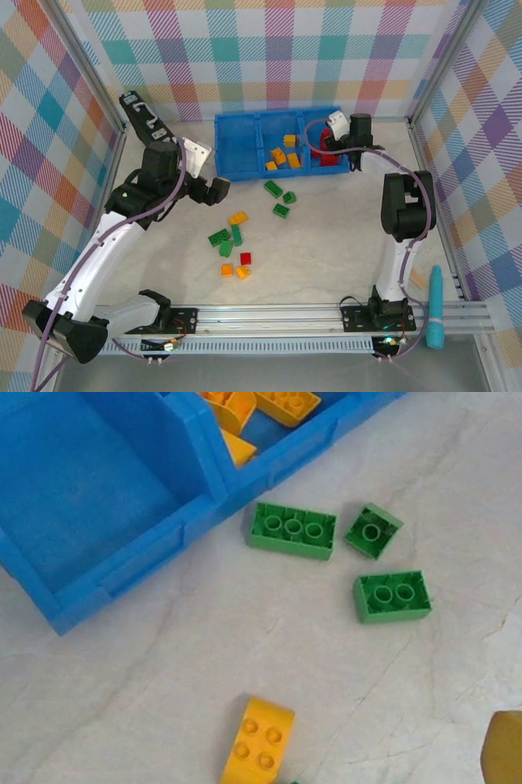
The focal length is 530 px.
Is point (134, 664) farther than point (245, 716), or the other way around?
point (134, 664)

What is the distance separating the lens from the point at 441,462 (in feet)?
1.550

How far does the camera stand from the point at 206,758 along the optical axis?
0.362m

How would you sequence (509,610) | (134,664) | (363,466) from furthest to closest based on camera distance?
(363,466), (509,610), (134,664)

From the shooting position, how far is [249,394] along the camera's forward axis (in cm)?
44.4

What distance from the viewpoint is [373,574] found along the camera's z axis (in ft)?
1.307

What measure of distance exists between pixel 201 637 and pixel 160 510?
0.113 m

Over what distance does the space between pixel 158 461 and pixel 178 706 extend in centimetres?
19.0

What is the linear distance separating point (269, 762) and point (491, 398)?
0.394m

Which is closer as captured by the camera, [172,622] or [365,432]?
[172,622]

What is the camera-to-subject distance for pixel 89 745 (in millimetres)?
358

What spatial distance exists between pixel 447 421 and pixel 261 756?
344mm

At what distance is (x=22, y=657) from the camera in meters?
0.376

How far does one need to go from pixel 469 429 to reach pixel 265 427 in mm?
186

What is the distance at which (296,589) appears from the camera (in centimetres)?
41.4

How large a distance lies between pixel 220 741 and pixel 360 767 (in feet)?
0.309

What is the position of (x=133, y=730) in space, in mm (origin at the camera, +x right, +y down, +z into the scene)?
(-87, 97, 364)

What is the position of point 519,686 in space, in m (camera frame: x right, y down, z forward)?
(0.182, 0.068, 0.399)

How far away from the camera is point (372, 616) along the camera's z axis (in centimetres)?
39.3

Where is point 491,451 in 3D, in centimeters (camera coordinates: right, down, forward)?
(20.4, -12.1, 48.1)

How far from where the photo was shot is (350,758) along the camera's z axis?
37.0 centimetres

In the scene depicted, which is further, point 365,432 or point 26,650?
point 365,432

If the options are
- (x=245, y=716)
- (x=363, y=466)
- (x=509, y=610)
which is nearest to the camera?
(x=245, y=716)
